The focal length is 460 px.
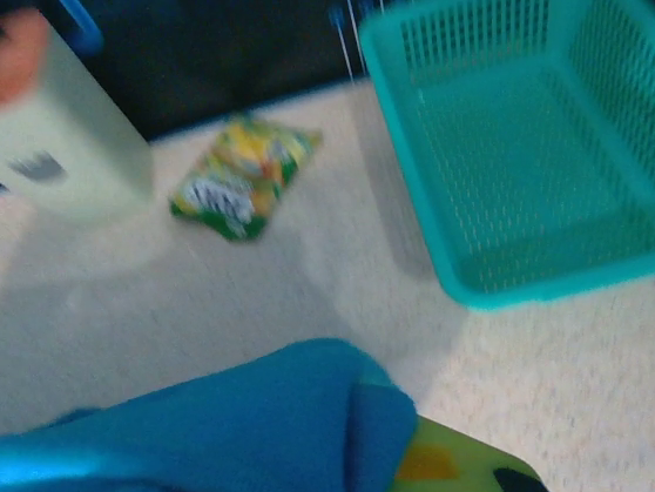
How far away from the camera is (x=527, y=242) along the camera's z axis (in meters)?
0.446

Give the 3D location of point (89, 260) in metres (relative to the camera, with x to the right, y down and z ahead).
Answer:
(-0.294, 0.018, 0.574)

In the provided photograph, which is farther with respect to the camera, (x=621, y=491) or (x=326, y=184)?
(x=326, y=184)

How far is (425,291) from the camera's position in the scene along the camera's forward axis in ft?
1.477

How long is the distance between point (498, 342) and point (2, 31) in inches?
22.36

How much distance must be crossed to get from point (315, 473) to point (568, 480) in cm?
37.7

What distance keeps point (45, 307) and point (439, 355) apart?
0.464 m

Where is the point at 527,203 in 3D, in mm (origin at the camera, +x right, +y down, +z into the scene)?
(206, -43, 465)

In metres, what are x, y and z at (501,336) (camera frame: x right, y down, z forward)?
(0.159, 0.082, 0.413)

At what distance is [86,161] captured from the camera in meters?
0.499

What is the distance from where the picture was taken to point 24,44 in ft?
1.479

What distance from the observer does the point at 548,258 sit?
43.3 cm

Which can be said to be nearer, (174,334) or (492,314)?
(492,314)

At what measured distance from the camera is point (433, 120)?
541mm

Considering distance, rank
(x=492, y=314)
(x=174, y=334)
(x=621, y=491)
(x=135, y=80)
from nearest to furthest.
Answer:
(x=621, y=491) < (x=492, y=314) < (x=174, y=334) < (x=135, y=80)

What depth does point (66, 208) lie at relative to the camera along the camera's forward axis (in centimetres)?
55.1

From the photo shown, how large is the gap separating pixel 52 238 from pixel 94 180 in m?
0.143

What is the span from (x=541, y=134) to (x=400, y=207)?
6.91 inches

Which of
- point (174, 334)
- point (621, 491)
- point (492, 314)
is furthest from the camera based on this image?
point (174, 334)

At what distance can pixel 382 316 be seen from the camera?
1.475 ft

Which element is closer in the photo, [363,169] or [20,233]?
[363,169]

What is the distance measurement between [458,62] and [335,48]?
0.154m

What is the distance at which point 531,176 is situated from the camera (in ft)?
1.568
